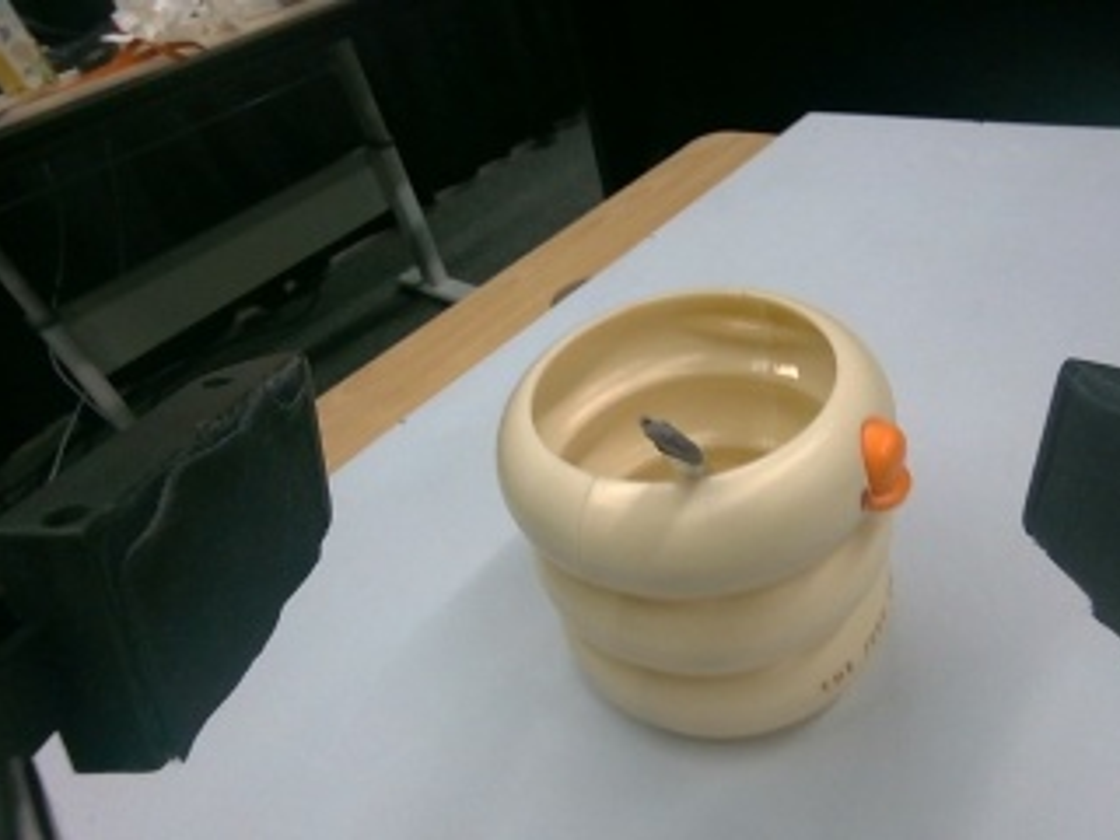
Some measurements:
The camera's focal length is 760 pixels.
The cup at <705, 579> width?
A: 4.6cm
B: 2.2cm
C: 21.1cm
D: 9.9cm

D

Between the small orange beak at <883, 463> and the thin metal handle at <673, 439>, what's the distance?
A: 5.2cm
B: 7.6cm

A

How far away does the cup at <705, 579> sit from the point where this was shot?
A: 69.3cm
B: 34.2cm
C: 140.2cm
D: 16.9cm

D

